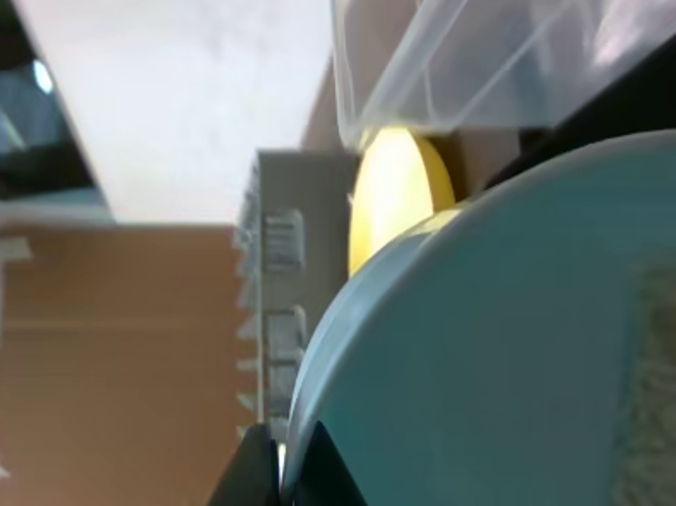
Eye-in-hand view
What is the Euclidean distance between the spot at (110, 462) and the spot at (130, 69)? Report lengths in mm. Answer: 784 millimeters
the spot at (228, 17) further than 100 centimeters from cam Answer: No
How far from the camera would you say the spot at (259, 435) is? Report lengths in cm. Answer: 8.5 centimeters
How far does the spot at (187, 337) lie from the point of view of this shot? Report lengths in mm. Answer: 1171 millimeters
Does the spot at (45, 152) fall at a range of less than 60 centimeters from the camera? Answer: No
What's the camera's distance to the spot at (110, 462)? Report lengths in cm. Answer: 106.5 centimeters
